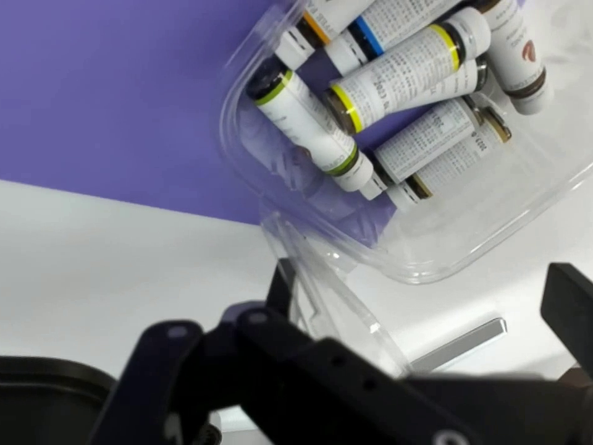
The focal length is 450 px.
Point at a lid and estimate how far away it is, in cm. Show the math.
Position in the image: (294, 50)
Endpoints: (281, 37), (305, 61)
Size in the image = √((305 − 281)² + (61 − 37)²) = 34 px
True size ≈ 1.4 cm
Depth = focal length × true size ÷ size in the image = 450 × 1.4 ÷ 34 = 18.5 cm
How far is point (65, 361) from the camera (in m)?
0.330
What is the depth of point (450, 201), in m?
0.319
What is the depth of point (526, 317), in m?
0.467
